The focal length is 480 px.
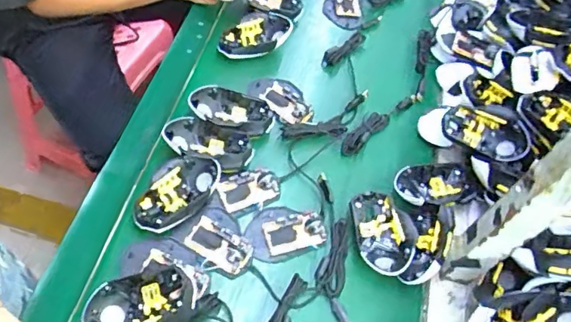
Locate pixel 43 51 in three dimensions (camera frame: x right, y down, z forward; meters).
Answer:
(-0.446, -0.201, 0.892)

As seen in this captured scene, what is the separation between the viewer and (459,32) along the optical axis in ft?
2.779

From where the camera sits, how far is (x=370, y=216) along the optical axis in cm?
65.5

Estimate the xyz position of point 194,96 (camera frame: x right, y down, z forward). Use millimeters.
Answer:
(-131, -93, 697)

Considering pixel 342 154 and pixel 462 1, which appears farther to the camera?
pixel 462 1

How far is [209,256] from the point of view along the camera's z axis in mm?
600

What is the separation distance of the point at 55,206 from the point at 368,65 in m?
1.028

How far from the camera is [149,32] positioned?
1185 mm

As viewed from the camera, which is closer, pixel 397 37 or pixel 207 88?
pixel 207 88

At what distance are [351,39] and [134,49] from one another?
58.8 cm

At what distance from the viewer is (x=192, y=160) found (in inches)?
25.04

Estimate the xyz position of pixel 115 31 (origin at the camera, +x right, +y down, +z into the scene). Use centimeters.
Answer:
(-39.5, -30.1, 112.7)

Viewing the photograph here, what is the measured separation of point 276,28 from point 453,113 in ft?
1.026

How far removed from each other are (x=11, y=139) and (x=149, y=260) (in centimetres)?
78.4

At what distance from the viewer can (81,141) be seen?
2.935ft

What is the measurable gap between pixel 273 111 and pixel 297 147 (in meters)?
0.066

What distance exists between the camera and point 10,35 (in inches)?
35.39

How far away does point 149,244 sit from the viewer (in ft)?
1.955

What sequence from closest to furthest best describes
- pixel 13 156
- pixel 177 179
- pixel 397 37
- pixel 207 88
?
pixel 177 179
pixel 207 88
pixel 397 37
pixel 13 156

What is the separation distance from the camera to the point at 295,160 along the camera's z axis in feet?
2.315

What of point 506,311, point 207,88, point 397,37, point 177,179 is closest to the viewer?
point 506,311

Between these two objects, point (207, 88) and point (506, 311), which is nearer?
point (506, 311)

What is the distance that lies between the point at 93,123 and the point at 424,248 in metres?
0.618
